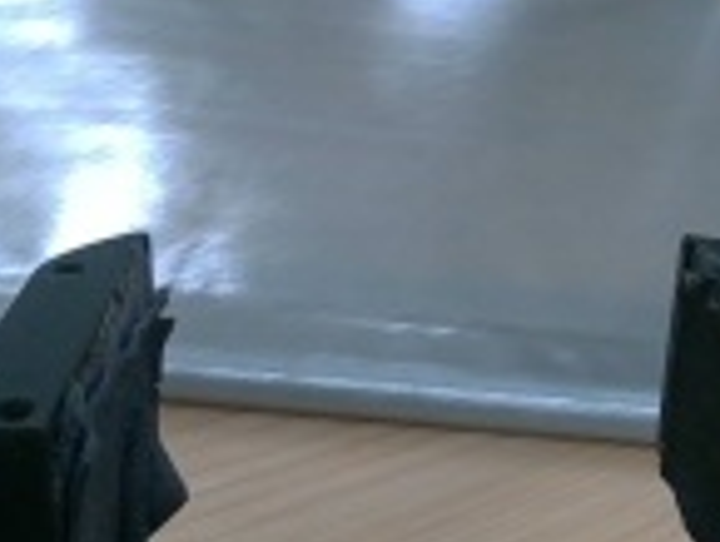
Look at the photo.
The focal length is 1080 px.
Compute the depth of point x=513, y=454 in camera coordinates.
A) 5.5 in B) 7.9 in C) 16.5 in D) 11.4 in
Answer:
B)
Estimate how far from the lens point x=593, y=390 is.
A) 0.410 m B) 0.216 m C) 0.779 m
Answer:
B)
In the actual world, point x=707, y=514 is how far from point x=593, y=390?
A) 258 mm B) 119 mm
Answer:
B)
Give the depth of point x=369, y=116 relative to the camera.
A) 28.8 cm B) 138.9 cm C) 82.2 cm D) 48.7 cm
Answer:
A)
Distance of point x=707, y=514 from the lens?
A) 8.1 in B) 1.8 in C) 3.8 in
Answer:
C)
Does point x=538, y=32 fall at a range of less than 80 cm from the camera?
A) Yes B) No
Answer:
A)
